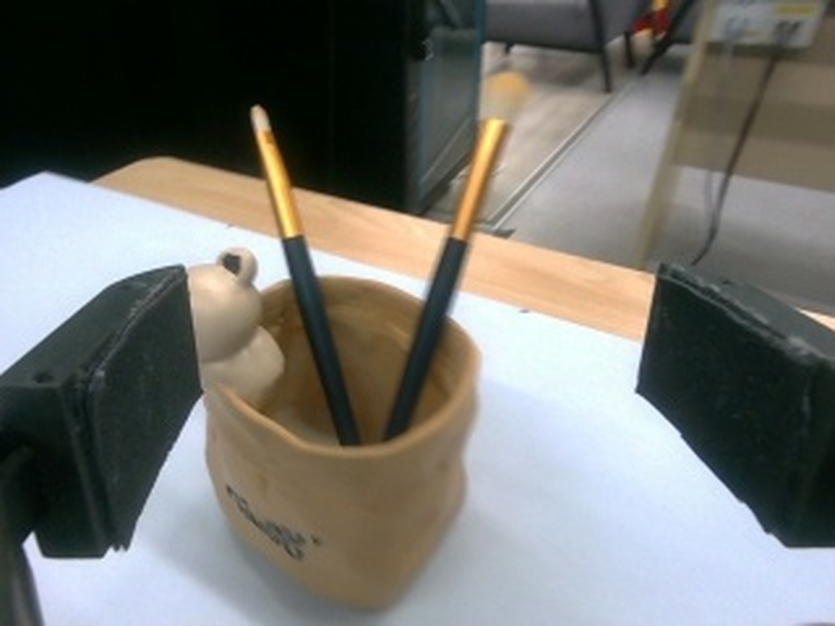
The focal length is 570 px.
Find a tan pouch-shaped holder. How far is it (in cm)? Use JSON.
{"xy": [350, 509], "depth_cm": 14.0}
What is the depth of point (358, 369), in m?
0.195
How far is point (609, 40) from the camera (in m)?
2.986
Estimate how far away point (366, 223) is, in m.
0.419
